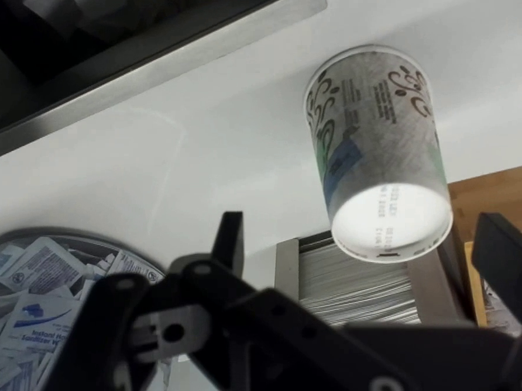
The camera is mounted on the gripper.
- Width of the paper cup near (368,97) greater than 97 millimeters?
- No.
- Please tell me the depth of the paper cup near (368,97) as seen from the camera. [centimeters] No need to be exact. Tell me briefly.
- Looking through the camera, the paper cup near (368,97) is about 24 centimeters away.
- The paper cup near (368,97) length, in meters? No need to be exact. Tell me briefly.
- The real-world length of the paper cup near (368,97) comes to approximately 0.14 meters.
